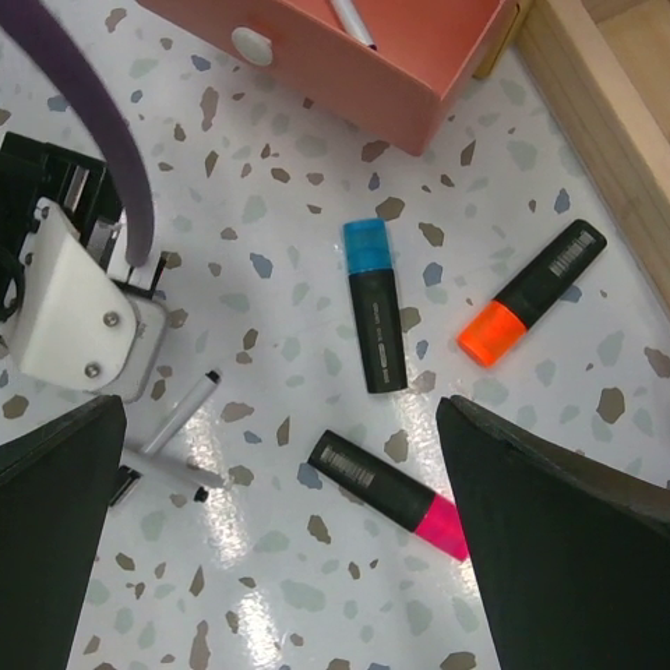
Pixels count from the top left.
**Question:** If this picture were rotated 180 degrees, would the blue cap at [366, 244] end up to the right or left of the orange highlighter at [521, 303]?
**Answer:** right

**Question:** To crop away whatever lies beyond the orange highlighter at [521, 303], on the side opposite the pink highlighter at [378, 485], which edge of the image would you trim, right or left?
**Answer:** right

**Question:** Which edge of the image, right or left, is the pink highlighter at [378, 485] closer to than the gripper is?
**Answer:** right

